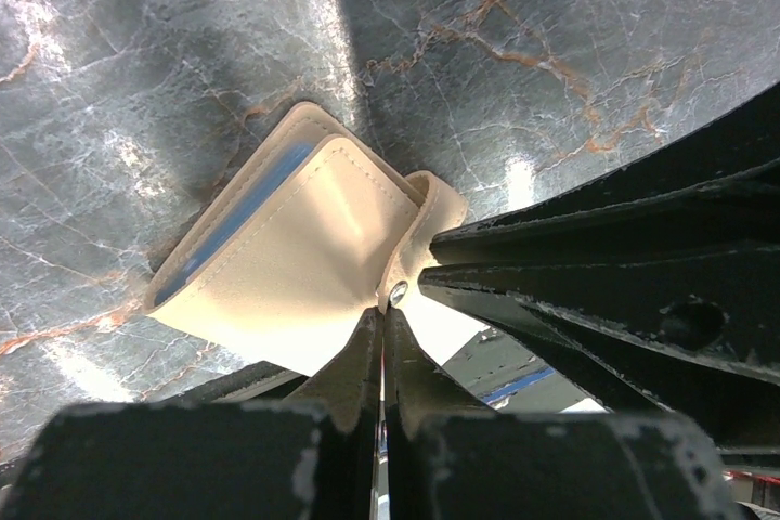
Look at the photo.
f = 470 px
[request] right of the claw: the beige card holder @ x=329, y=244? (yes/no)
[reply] no
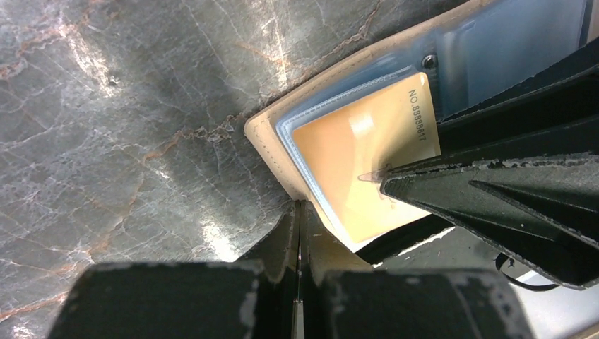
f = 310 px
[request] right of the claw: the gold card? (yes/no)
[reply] yes
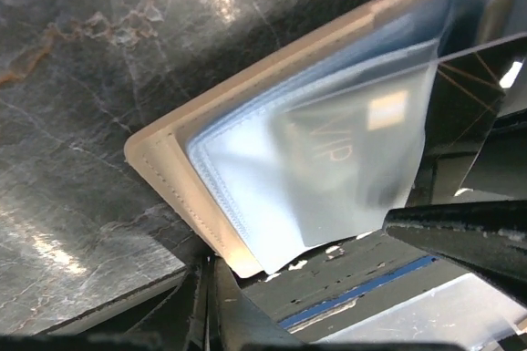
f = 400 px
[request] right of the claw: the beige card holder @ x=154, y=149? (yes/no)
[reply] no
